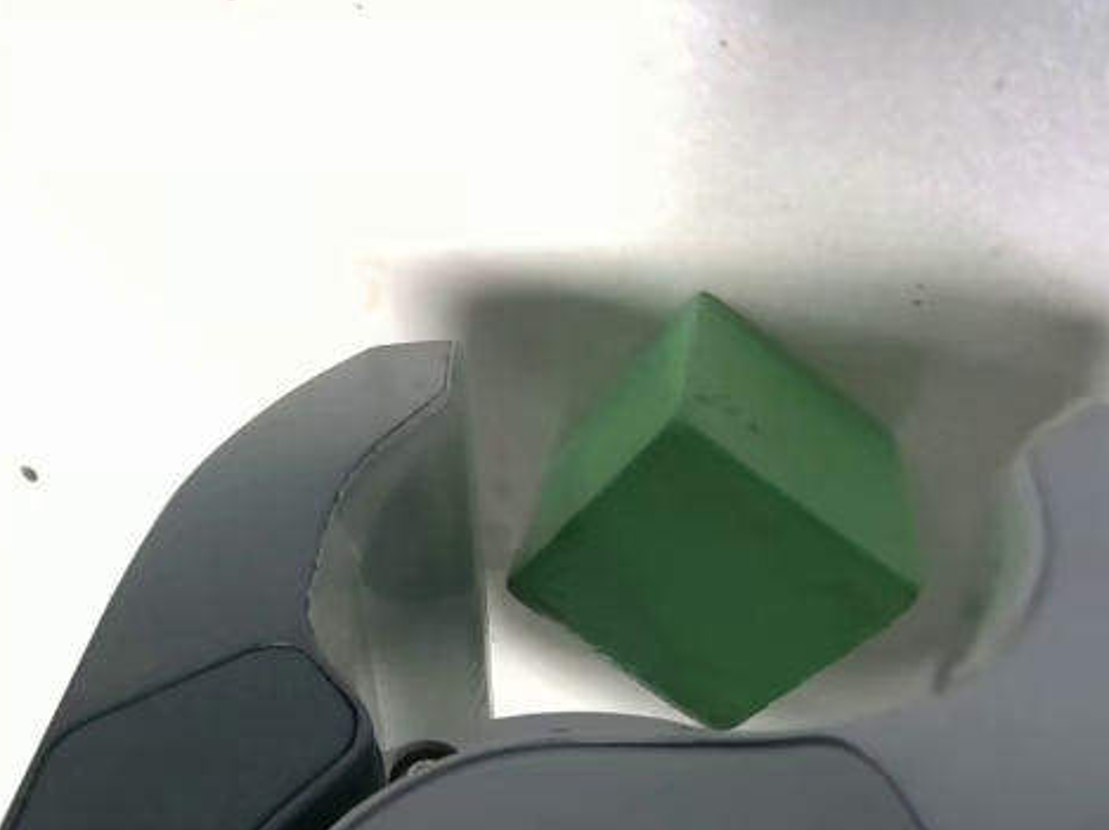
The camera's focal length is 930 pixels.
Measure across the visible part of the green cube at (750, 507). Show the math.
True size ≈ 5.3 cm
Edge pixels: (626, 669), (839, 392)
Size in pixels = √((839 − 626)² + (669 − 392)²) = 349 px
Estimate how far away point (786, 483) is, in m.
0.114
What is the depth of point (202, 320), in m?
0.171
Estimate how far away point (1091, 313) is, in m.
0.128
